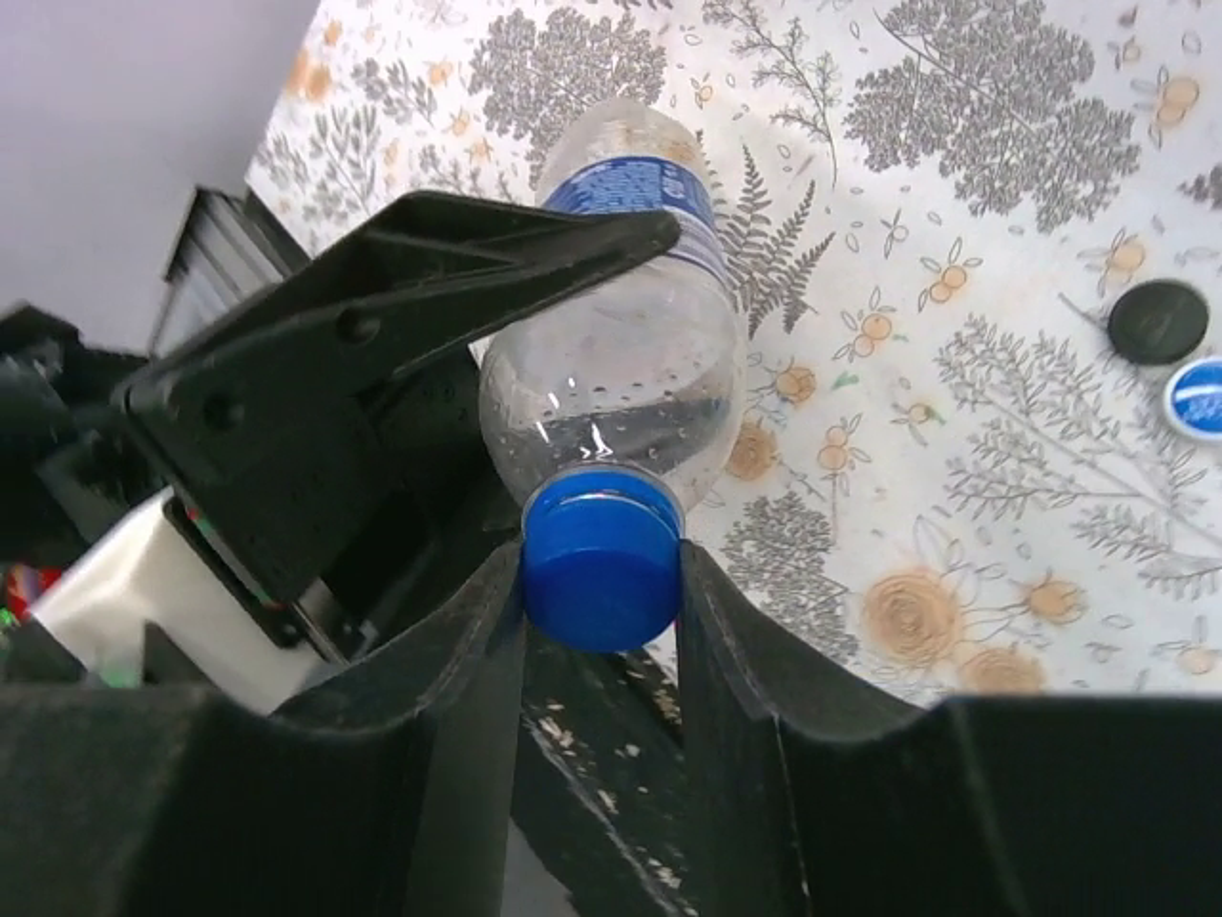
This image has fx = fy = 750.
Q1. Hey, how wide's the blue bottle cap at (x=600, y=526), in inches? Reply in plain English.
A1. The width of the blue bottle cap at (x=600, y=526) is 1.1in.

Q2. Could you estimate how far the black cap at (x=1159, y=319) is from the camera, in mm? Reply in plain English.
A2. From where the picture was taken, the black cap at (x=1159, y=319) is about 264mm away.

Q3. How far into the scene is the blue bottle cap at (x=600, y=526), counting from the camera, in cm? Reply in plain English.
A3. Relative to the camera, the blue bottle cap at (x=600, y=526) sits at a depth of 13.8cm.

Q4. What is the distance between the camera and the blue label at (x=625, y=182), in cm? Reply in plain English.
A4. The estimated depth of the blue label at (x=625, y=182) from the camera is 23.4cm.

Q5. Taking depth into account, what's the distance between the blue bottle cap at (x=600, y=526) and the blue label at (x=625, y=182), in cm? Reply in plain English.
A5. The 3D distance between the blue bottle cap at (x=600, y=526) and the blue label at (x=625, y=182) comes to 13.8cm.

